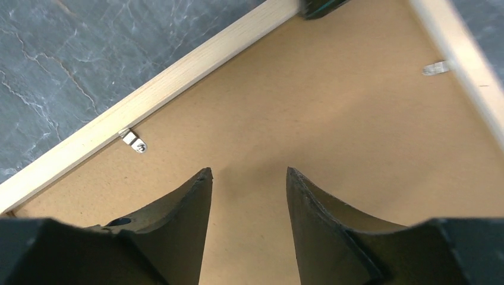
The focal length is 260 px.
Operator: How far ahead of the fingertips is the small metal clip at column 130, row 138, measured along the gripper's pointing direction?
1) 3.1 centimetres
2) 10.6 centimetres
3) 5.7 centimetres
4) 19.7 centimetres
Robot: 1
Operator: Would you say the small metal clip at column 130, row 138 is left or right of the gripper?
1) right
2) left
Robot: 2
